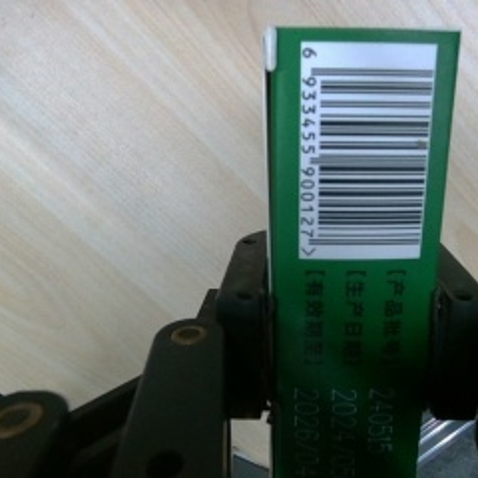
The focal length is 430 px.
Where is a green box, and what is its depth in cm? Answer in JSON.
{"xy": [359, 82], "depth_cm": 6.6}
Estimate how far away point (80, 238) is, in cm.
22.2
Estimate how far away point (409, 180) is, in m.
0.07
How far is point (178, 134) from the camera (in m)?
0.21
